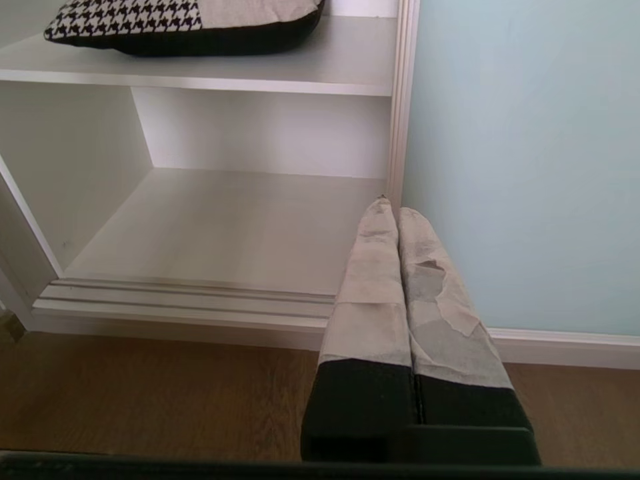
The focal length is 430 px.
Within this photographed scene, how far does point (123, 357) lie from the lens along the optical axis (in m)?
0.928

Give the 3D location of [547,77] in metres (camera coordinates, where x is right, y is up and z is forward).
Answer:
(0.285, 0.204, 0.513)

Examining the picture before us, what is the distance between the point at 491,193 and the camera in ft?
2.073

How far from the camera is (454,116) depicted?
0.563 m

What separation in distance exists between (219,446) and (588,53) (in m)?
0.823

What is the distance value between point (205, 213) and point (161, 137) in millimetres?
307

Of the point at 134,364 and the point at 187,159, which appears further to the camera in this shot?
the point at 187,159

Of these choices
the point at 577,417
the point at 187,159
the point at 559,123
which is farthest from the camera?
the point at 187,159

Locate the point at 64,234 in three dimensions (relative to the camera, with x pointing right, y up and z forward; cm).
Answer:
(-57.6, 1.3, 101.6)

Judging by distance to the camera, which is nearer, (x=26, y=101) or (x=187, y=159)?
(x=26, y=101)

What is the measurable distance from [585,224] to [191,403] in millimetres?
772

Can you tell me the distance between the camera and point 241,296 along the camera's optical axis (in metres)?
0.957

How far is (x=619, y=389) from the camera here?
0.834m

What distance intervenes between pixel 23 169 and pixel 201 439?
2.062 ft

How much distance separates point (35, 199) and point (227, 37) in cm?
55.4

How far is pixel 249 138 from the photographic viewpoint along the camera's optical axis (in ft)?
4.101

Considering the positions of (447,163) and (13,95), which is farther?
(13,95)

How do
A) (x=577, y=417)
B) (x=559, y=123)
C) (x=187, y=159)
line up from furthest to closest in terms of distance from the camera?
(x=187, y=159)
(x=577, y=417)
(x=559, y=123)

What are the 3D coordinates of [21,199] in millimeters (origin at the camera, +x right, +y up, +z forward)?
(-588, 80, 893)

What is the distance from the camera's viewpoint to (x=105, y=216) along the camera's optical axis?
115.2 cm

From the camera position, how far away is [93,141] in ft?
3.543

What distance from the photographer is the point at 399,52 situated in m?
0.521

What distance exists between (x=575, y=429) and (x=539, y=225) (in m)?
0.424
